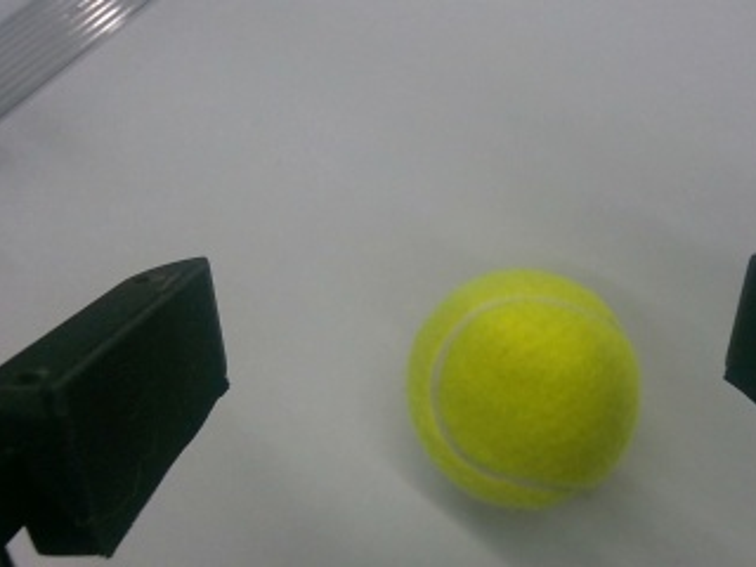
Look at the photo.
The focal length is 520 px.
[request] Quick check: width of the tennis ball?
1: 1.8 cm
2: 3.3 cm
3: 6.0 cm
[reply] 3
